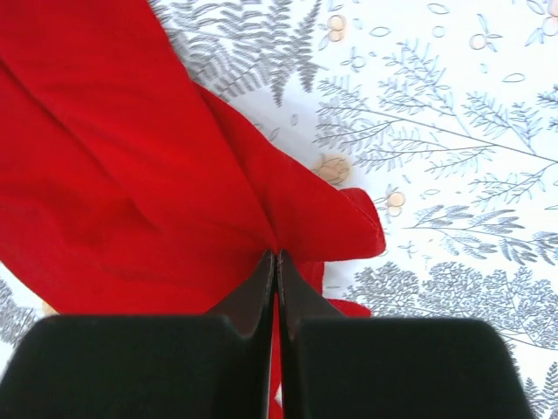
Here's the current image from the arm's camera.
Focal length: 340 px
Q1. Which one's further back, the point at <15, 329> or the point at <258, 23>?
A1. the point at <15, 329>

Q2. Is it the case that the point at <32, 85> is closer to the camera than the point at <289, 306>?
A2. no

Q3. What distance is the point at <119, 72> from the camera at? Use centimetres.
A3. 19.1 cm

